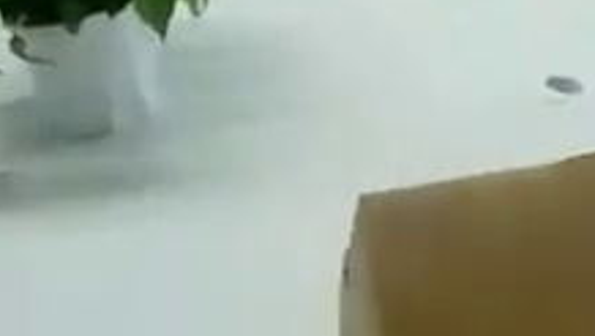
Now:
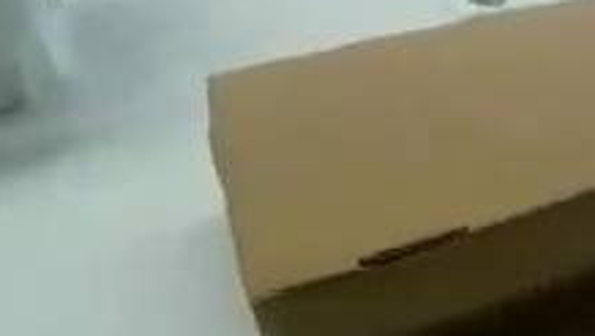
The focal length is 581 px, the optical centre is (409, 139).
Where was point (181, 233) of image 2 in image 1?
[260, 282]
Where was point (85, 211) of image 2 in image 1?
[168, 248]
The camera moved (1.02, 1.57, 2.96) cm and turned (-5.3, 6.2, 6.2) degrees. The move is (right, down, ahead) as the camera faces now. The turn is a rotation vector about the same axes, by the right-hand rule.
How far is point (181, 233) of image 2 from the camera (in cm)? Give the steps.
Same point in image 1: (260, 282)
Lens distortion: too large to triangulate
Depth by eye ≈ 33.1 cm
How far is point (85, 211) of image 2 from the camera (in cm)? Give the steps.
Same point in image 1: (168, 248)
Lens distortion: too large to triangulate
Depth by eye ≈ 34.6 cm
